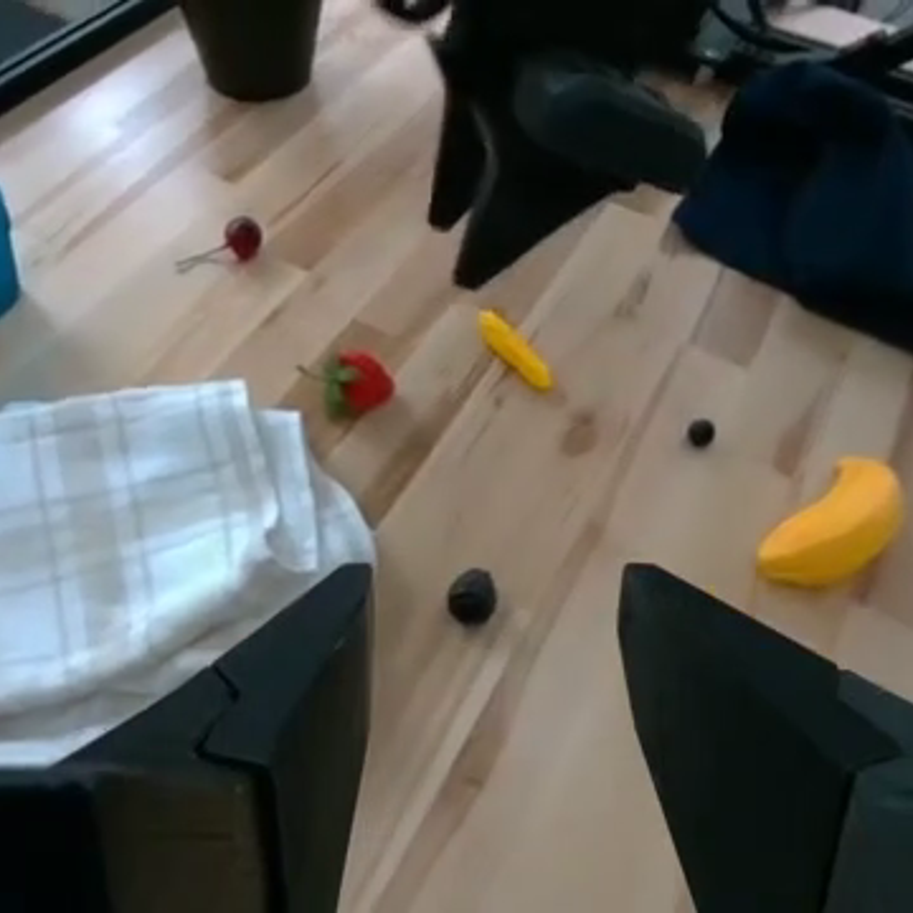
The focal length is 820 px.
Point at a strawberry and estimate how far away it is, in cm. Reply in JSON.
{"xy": [361, 389], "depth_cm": 43.7}
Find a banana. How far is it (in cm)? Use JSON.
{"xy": [828, 541], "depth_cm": 39.1}
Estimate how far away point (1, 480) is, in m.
0.38
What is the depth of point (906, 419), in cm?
47.9
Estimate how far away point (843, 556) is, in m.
0.39
